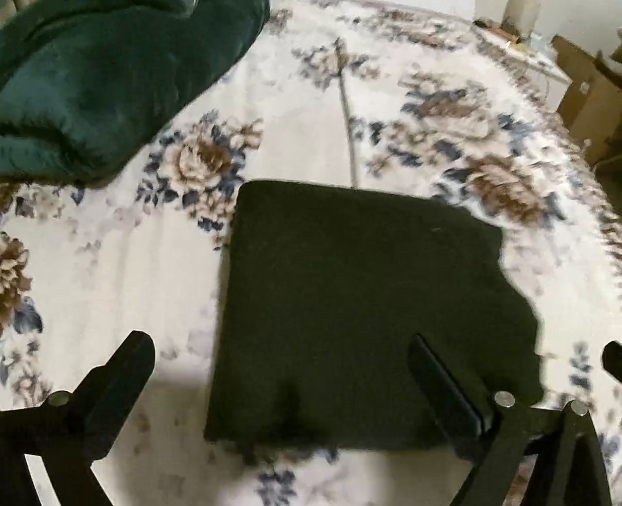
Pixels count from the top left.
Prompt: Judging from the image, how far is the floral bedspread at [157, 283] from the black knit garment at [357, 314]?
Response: 7.9 inches

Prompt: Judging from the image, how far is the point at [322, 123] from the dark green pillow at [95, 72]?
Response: 13.5 inches

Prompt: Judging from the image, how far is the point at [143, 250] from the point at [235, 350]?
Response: 6.3 inches

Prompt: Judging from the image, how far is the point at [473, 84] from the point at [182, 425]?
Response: 29.7 inches

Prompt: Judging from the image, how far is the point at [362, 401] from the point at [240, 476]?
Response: 4.8 inches

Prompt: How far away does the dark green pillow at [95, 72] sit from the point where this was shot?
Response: 11.7 inches

